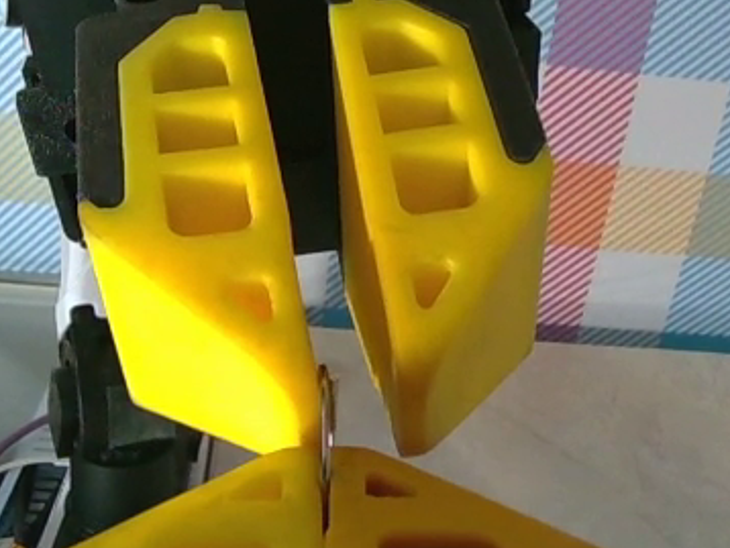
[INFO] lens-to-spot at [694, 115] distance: 74.6 cm
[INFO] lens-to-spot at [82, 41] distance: 11.5 cm
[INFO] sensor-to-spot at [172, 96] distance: 10.9 cm
